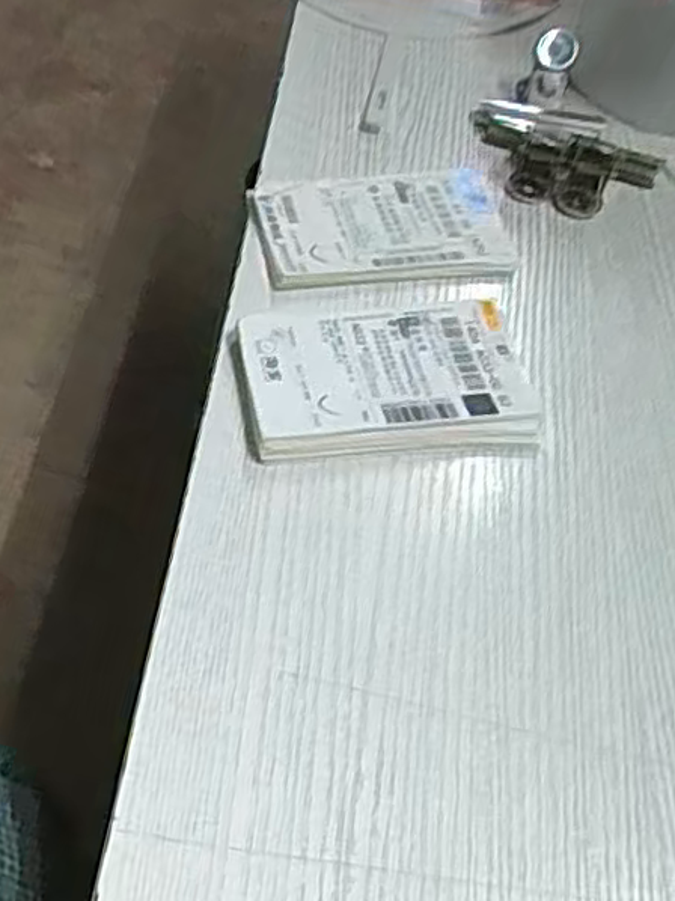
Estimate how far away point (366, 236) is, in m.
0.500
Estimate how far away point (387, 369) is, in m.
0.433
